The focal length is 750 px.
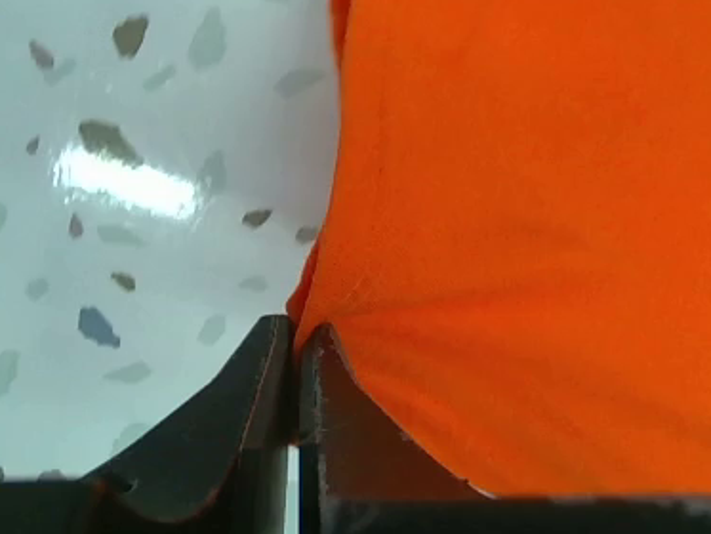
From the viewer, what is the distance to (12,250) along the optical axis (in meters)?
0.22

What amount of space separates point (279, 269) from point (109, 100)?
70 mm

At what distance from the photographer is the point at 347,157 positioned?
0.21 m

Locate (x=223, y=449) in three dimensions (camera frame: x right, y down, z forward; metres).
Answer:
(-0.015, 0.020, 0.084)

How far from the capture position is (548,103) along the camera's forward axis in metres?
0.21

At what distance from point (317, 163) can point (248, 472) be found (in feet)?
0.49

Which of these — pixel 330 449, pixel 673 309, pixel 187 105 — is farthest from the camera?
pixel 673 309

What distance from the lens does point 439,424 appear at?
22.6cm

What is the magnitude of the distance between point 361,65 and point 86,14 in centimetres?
7.7

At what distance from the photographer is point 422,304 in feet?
0.71

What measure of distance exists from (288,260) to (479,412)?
7.3cm

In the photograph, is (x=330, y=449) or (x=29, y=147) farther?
(x=29, y=147)

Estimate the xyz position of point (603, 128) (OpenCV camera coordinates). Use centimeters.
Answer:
(7.2, -4.0, 21.4)

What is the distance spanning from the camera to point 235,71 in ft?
0.67

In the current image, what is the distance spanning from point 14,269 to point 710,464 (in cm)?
22.6

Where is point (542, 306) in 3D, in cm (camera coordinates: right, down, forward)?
(5.5, 1.1, 22.1)

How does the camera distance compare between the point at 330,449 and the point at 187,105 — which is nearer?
the point at 330,449

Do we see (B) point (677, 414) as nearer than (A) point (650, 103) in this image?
No

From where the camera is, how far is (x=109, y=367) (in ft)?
0.77

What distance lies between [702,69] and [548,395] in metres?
0.11

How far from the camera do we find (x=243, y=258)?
0.736 feet

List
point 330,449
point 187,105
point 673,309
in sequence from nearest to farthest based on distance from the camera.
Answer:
point 330,449
point 187,105
point 673,309

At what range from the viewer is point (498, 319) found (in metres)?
0.22
